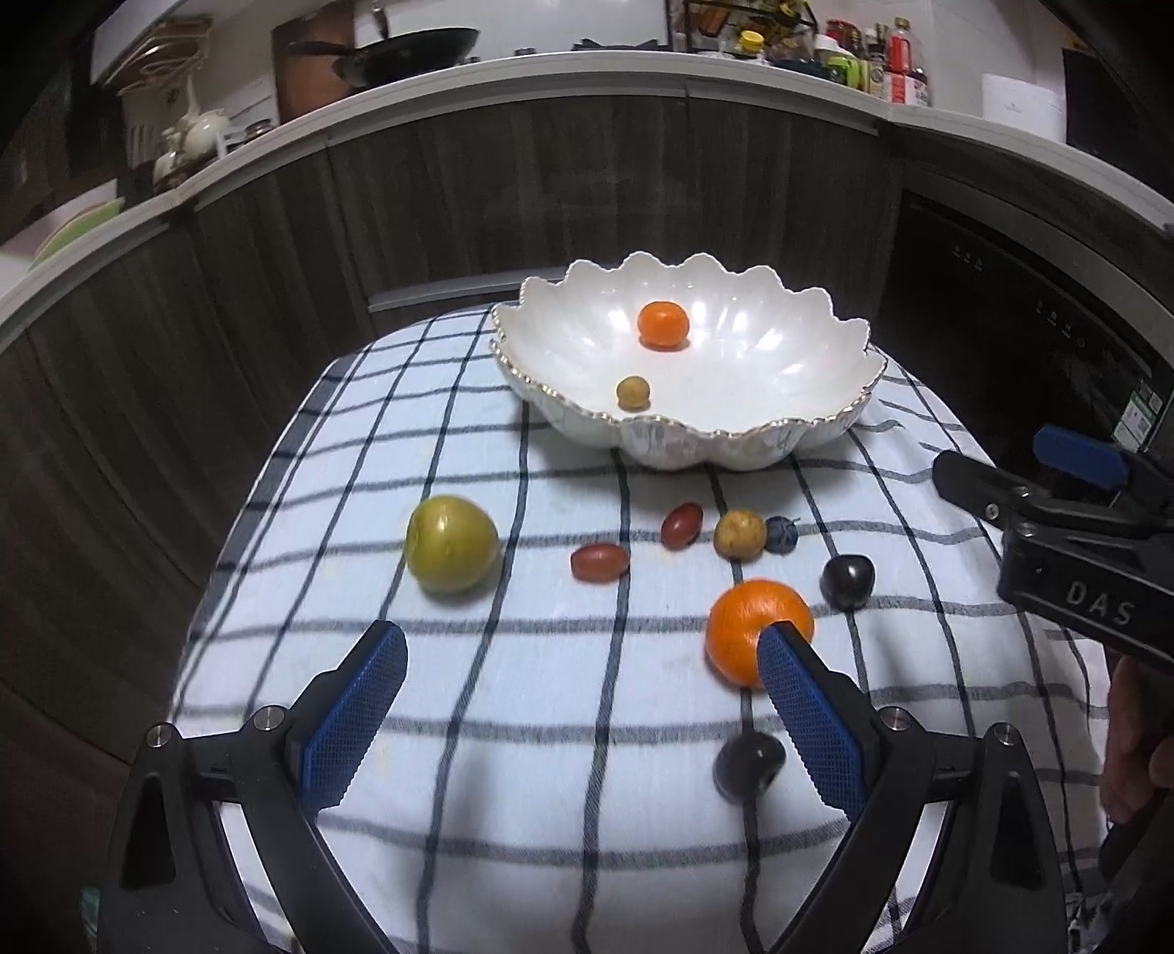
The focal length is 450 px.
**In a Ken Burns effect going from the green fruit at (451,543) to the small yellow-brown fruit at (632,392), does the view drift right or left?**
right

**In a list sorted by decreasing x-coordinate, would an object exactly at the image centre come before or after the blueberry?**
after

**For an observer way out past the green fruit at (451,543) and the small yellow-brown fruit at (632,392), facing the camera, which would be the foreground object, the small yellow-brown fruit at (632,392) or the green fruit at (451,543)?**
the small yellow-brown fruit

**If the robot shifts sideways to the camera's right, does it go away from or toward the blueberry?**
toward

